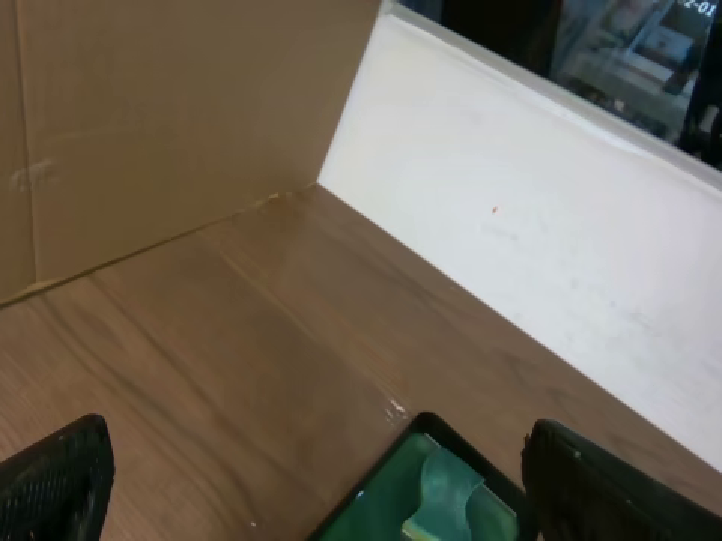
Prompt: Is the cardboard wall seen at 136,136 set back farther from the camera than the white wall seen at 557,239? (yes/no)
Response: No.

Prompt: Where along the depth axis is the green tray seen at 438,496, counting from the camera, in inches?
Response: It's roughly 22.6 in from the lens.

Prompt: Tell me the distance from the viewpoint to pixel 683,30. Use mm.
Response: 689 mm.

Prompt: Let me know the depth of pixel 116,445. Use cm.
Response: That's 50.3 cm.

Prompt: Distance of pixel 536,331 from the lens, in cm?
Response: Around 91.8 cm.

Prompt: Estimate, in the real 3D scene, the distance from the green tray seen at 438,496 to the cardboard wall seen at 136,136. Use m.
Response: That's roughly 0.566 m.

